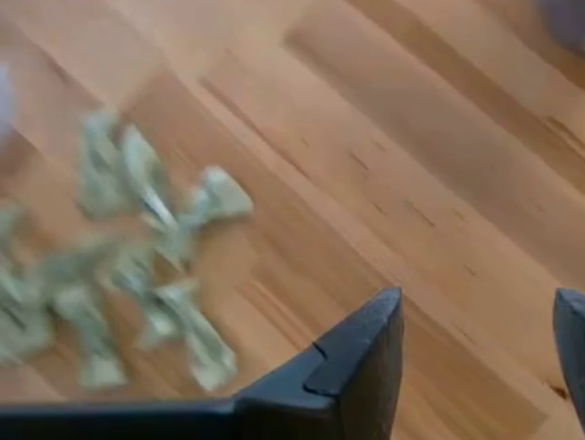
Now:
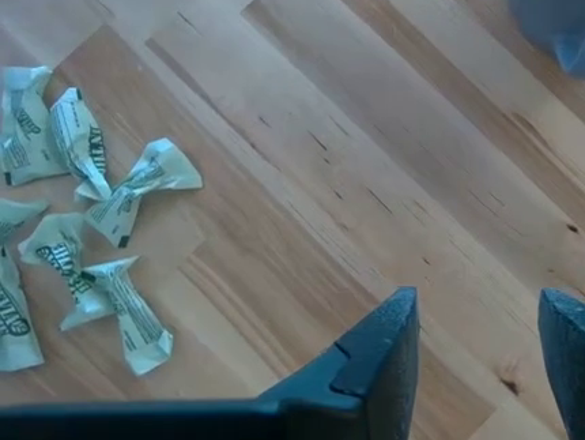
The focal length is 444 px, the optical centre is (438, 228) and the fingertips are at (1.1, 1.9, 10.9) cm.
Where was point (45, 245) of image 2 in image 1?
[121, 273]
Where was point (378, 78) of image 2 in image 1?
[412, 94]
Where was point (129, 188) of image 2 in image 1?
[189, 216]
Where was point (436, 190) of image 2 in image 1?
[474, 198]
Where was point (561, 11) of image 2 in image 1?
out of view
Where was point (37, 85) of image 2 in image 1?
[107, 128]
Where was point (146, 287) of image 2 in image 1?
[209, 307]
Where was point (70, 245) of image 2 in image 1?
[141, 272]
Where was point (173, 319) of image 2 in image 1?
[235, 337]
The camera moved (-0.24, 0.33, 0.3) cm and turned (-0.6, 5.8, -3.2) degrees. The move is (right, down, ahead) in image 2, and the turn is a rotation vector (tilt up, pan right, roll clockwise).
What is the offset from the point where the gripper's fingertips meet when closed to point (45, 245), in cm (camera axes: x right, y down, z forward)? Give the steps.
Match in image 1: (121, 273)
Lens distortion: small
With the camera's turn undone = (121, 273) rotated by (0.6, -5.8, 3.2) degrees = (46, 251)
Shift in y = 251 - 245 = 6 px, too small to triangulate
Depth ~ 21.1 cm
Right of the camera ~ -19.0 cm
Down from the camera ~ 0.8 cm
Offset = (right, down, depth) - fingertips = (-19.0, 0.8, 21.1) - (1.1, 1.9, 10.9) = (-20.1, -1.1, 10.2) cm
If I closed now, would that point be between the fingertips? no
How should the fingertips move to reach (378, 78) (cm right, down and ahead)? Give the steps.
Match in image 1: (412, 94)
Lens distortion: small
With the camera's turn undone = (412, 94) rotated by (0.6, -5.8, 3.2) degrees = (374, 85)
Shift in y = 85 - 78 = 7 px, too small to triangulate
Depth ~ 23.7 cm
Right of the camera = (x - centre x) * depth / focal length = (378 - 438) * 23.7 / 444 = -3.2 cm
Down from the camera = (y - centre y) * depth / focal length = (78 - 228) * 23.7 / 444 = -8.0 cm
Offset = (right, down, depth) - fingertips = (-3.2, -8.0, 23.7) - (1.1, 1.9, 10.9) = (-4.3, -9.9, 12.8) cm
If I closed now, would that point be between the fingertips? no
